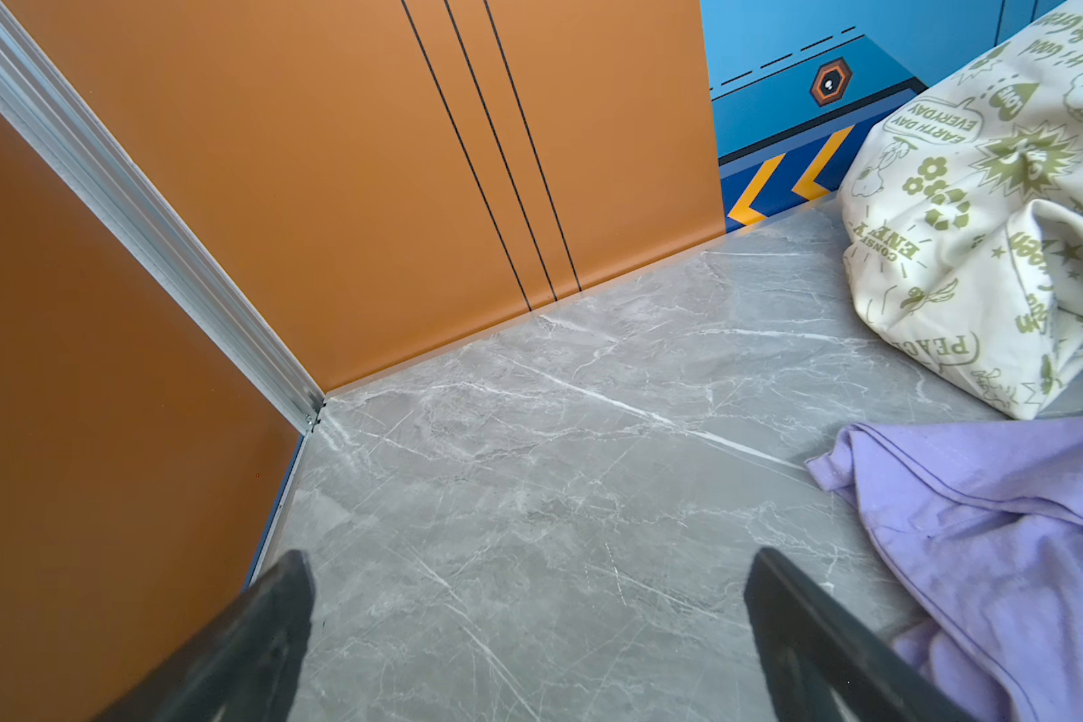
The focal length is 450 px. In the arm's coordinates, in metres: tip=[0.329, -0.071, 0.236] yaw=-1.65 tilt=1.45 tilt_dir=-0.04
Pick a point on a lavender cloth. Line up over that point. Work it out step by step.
Lavender cloth: pixel (1026, 522)
Going straight down, the gripper lands: below the image
Error right in the image: about 0.200 m
Error up in the image: about 0.080 m
Image right, in the arm's axes = (cos(yaw), sin(yaw)) = (cos(-1.65), sin(-1.65)) = (-0.079, -0.997)
Image up, in the arm's axes = (-sin(yaw), cos(yaw)) = (0.997, -0.079)
Move = error right * image right + error up * image up = 0.200 * (-0.079, -0.997) + 0.080 * (0.997, -0.079) = (0.064, -0.206) m
Goal = tip + move = (0.329, -0.071) + (0.064, -0.206) = (0.393, -0.277) m
Length of the move = sqrt(0.064^2 + (-0.206)^2) = 0.216 m
Lined up before moving (within 0.02 m)? 0.216 >= 0.02, so no
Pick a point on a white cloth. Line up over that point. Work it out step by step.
White cloth: pixel (1017, 311)
Going straight down, the gripper lands: below the image
Error right in the image: about 0.269 m
Error up in the image: about 0.179 m
Image right, in the arm's axes = (cos(yaw), sin(yaw)) = (cos(-1.65), sin(-1.65)) = (-0.079, -0.997)
Image up, in the arm's axes = (-sin(yaw), cos(yaw)) = (0.997, -0.079)
Move = error right * image right + error up * image up = 0.269 * (-0.079, -0.997) + 0.179 * (0.997, -0.079) = (0.157, -0.282) m
Goal = tip + move = (0.329, -0.071) + (0.157, -0.282) = (0.486, -0.353) m
Length of the move = sqrt(0.157^2 + (-0.282)^2) = 0.323 m
Lined up before moving (within 0.02 m)? 0.323 >= 0.02, so no
